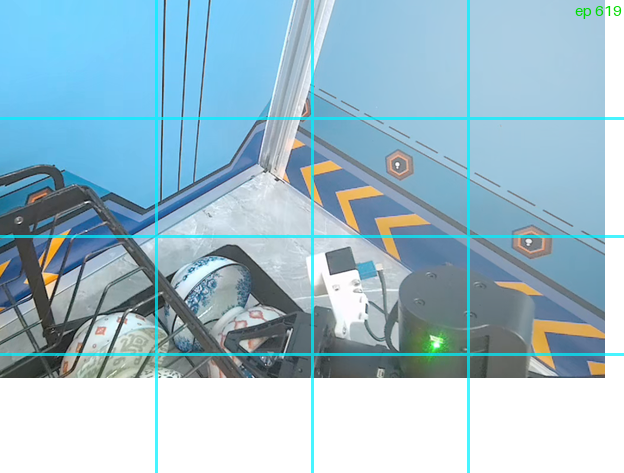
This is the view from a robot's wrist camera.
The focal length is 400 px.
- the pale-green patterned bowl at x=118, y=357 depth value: 12.7 inches
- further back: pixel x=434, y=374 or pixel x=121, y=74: pixel x=121, y=74
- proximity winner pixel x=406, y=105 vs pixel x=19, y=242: pixel x=19, y=242
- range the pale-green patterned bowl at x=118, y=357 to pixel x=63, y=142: 9.5 inches
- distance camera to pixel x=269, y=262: 23.8 inches
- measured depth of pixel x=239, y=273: 18.7 inches
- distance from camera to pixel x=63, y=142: 16.3 inches
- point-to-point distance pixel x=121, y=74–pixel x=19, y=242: 9.6 inches
